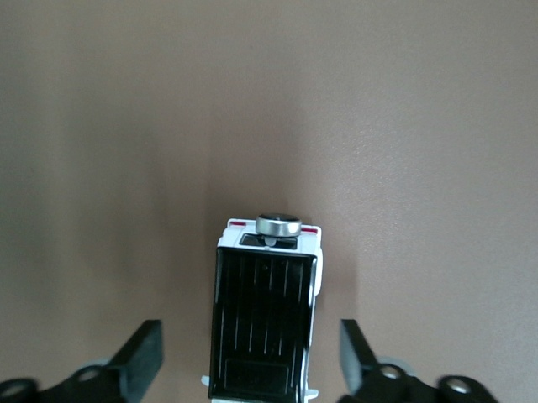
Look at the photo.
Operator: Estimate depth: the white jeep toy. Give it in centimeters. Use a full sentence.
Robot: The depth at the white jeep toy is 13.4 cm.
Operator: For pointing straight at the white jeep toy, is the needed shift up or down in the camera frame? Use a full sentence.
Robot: In the camera picture, the vertical way to aim at the white jeep toy is up.
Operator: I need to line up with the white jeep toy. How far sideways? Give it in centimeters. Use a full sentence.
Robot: In the left-right direction, the white jeep toy is displaced from the claw by 0.7 cm to the right.
